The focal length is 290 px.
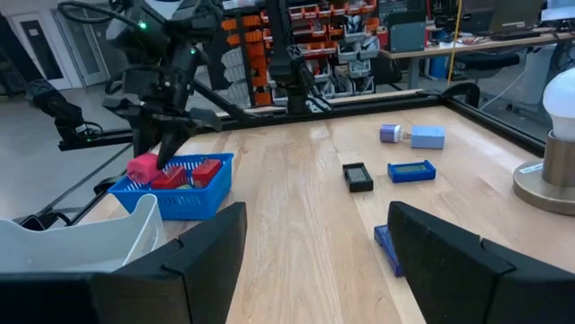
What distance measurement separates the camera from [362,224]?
1.161 feet

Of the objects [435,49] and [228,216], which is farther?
[435,49]

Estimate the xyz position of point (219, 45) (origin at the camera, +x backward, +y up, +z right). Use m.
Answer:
(-3.549, 1.433, -0.857)

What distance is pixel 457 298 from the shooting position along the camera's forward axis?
0.068 meters

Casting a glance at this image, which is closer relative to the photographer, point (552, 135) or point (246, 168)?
point (552, 135)

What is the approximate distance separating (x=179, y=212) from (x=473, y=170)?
1.414ft

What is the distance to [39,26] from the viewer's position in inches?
179.62

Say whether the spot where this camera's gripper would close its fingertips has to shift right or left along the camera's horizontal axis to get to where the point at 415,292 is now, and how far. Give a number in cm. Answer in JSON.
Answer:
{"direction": "right", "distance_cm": 2.8}

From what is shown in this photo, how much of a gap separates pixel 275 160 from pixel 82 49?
5.983m

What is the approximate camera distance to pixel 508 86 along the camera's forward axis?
9.202ft

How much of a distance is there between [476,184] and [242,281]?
13.30 inches

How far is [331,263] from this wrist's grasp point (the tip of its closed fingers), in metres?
0.217

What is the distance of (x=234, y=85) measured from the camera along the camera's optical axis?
277.0 centimetres

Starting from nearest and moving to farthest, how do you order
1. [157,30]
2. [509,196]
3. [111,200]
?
[509,196] → [157,30] → [111,200]

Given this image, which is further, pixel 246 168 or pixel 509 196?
pixel 246 168

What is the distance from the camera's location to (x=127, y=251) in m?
0.341

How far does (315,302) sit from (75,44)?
6236 millimetres

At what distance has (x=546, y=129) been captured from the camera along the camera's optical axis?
2.330 m

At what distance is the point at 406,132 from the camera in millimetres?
574

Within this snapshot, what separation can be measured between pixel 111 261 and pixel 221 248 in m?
0.342

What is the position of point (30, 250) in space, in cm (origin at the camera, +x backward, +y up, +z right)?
(-32.7, -10.0, -29.4)

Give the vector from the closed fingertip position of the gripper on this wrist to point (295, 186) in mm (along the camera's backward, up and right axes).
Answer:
(-345, -20, -2)

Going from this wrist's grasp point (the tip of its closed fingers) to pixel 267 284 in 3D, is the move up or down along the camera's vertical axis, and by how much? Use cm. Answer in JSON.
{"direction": "down", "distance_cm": 10.4}

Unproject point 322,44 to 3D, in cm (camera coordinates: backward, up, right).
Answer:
(-221.5, 90.0, 24.9)

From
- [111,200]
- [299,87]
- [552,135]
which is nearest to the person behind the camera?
[552,135]

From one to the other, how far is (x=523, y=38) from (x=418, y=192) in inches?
99.29

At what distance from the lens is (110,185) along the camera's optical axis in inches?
20.91
